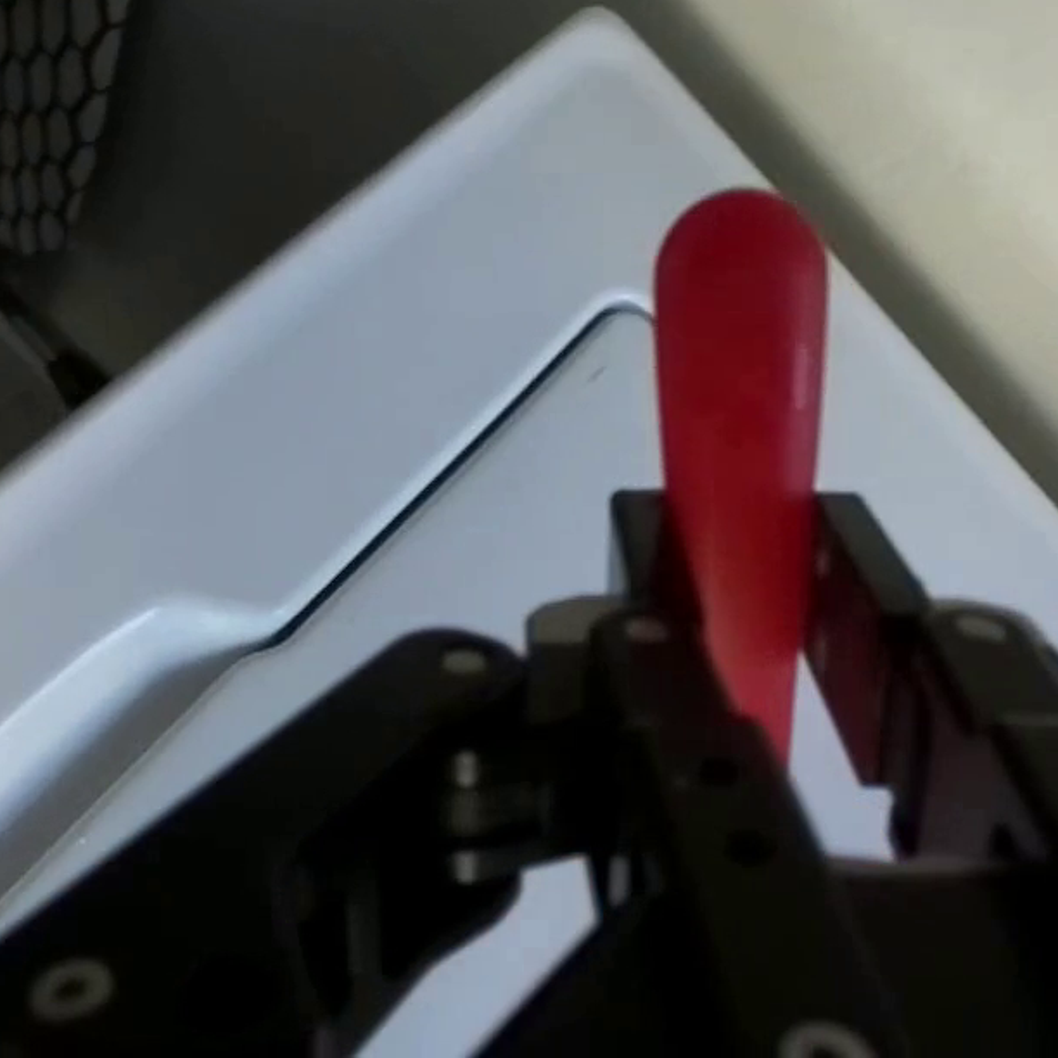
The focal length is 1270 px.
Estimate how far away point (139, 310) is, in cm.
101.3
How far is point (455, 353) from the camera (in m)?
0.40
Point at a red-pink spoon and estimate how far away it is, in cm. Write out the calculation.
Position in the image: (742, 251)
Edge pixels: (665, 469), (813, 475)
Apparent size = sqrt((813 - 665)**2 + (475 - 469)**2) = 148 px
Physical size ~ 1.9 cm
Distance = focal length * physical size / apparent size = 1270 * 1.9 / 148 = 16.3 cm
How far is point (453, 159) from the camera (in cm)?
41.5
